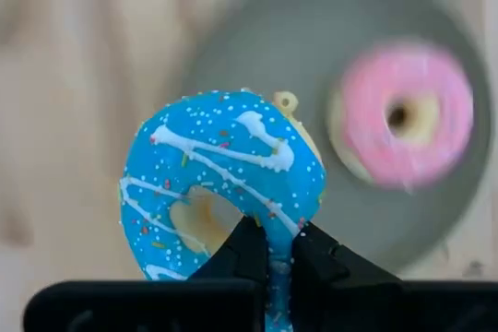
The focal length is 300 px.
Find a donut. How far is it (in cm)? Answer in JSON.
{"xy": [399, 124], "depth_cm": 18.9}
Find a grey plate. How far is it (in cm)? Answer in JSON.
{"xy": [289, 42], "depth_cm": 19.8}
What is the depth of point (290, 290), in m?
0.08
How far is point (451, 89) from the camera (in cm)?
18.7
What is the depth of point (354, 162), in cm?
19.7
